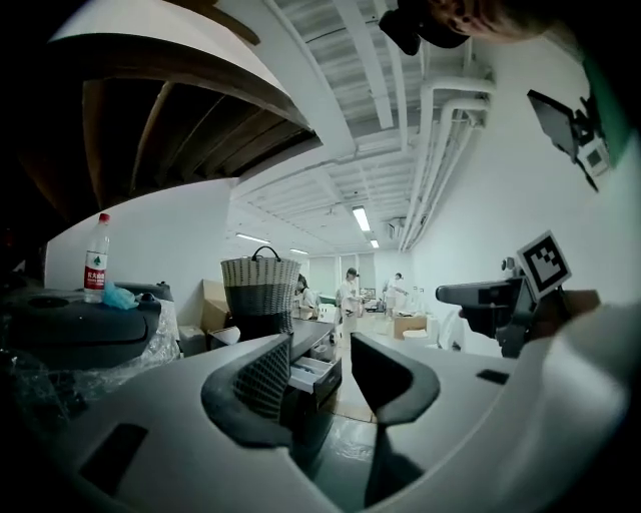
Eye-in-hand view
estimated depth of the surface at 441,267	2.11 metres.
the surface at 406,145 vs the surface at 254,171 closest	The surface at 406,145.
farther item, the surface at 241,207 vs the surface at 342,185	The surface at 241,207.
camera depth of the surface at 276,310	0.73 metres.
